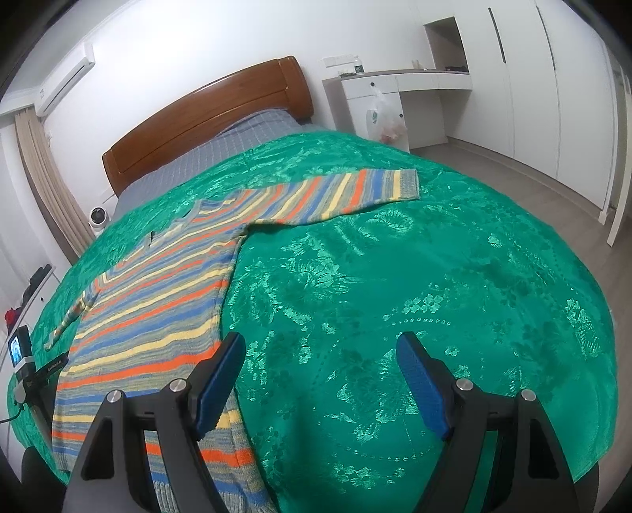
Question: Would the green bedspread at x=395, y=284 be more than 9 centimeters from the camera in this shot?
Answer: yes

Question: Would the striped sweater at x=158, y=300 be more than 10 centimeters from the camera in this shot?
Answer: yes

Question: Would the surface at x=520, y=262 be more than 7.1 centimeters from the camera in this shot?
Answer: yes

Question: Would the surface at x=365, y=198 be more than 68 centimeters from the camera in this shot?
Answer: no

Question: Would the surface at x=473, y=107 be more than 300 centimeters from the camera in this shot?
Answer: no

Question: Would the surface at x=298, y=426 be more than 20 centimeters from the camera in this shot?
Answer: no

